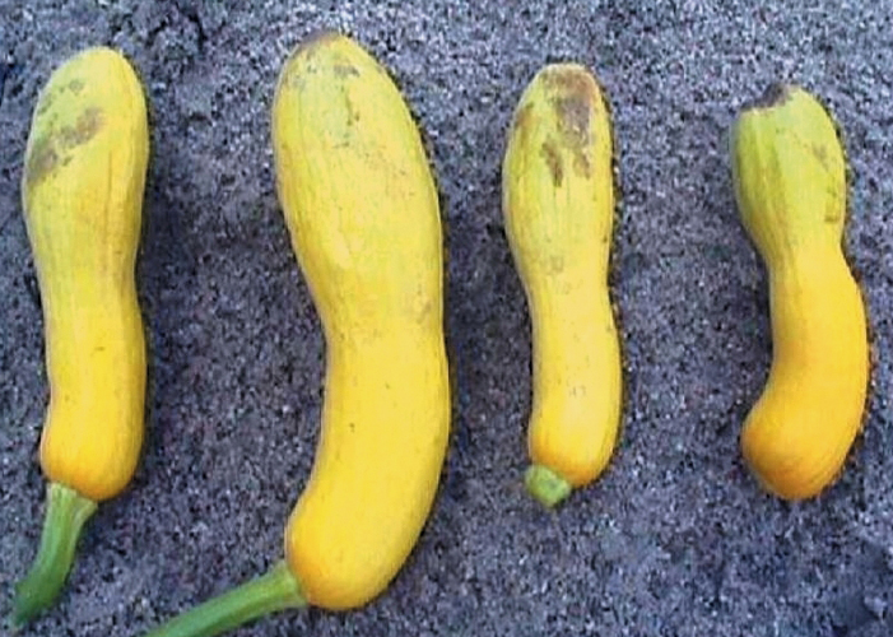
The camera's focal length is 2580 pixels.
> What's the minimum gripper opening that fits around the green stalk near x=52, y=552? Roughly is fine. Use a full sentence.
Width-wise, the green stalk near x=52, y=552 comes in at 14 mm.
> Say how far the green stalk near x=52, y=552 is from the curved yellow squash near x=85, y=293. Roughly is fine. Use a full sentence.
The segment joining the green stalk near x=52, y=552 and the curved yellow squash near x=85, y=293 has a length of 103 mm.
> Depth reading at the green stalk near x=52, y=552? Roughly is fine. Use a full sentence.
From the viewpoint of this photo, the green stalk near x=52, y=552 is 1017 mm away.
> Length of the curved yellow squash near x=85, y=293 (longest side)? Roughly is fine. Use a full sentence.
Lengthwise, the curved yellow squash near x=85, y=293 comes in at around 220 mm.
> Report the longest visible dimension of the green stalk near x=52, y=552. Roughly is fine. Use a full sentence.
The actual length of the green stalk near x=52, y=552 is close to 56 mm.
